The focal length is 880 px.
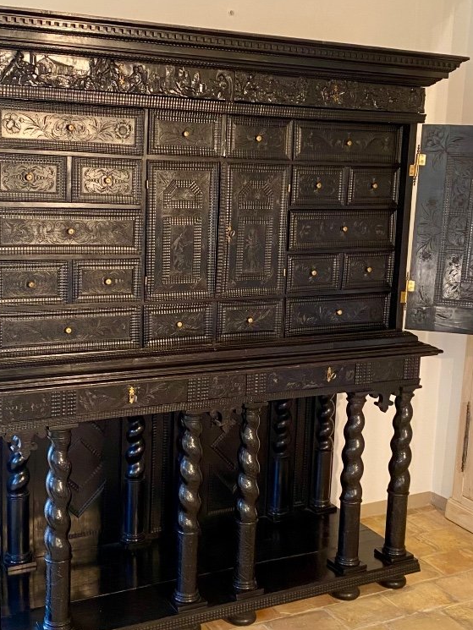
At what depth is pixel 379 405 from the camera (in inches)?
122

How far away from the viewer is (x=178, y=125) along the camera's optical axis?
2.58m

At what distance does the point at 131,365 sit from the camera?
258 centimetres

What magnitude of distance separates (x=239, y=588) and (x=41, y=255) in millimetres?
1296

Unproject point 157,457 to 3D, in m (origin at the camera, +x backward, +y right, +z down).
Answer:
(-3.20, -0.29, 0.52)

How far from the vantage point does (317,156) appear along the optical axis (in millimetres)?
2831

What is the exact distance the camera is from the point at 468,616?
10.0 ft

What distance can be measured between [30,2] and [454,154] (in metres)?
1.50

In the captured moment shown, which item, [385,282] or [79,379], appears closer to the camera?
[79,379]

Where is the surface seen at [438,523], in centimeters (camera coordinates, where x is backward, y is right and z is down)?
(-383, 88, 91)

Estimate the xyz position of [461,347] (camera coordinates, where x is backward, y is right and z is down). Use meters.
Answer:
(-3.82, 0.98, 0.14)

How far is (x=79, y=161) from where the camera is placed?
8.02 ft

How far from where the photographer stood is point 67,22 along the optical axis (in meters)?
2.28

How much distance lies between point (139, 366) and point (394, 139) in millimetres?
1190

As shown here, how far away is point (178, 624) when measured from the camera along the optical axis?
278cm

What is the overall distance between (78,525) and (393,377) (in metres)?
1.24

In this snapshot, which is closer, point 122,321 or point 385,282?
point 122,321

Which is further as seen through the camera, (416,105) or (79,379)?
(416,105)

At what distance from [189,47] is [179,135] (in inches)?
10.0

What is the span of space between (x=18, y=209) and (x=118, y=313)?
1.39ft

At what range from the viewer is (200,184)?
105 inches
